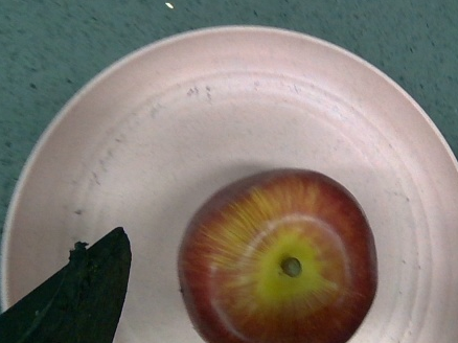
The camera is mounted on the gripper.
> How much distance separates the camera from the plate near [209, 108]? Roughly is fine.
23 centimetres
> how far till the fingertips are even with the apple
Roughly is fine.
3 centimetres
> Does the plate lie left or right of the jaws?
left
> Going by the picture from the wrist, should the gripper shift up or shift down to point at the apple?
down
